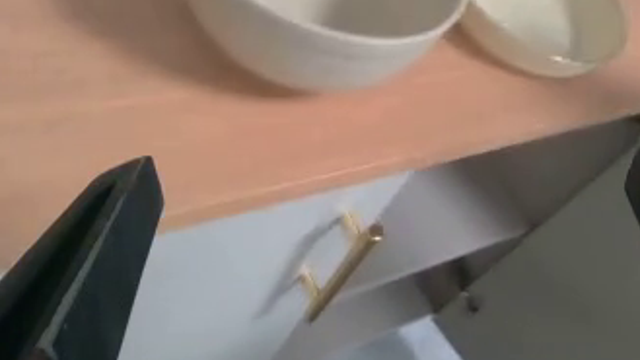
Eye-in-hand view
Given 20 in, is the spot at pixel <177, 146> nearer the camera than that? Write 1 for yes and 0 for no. 1
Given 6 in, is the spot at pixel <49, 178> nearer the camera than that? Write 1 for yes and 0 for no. 0
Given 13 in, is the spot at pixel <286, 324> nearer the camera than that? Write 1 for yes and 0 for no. 0
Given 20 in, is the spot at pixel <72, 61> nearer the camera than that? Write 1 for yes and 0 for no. 1
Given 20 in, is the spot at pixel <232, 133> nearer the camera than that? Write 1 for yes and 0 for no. 1
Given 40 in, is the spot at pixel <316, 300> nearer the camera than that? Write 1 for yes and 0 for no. 1
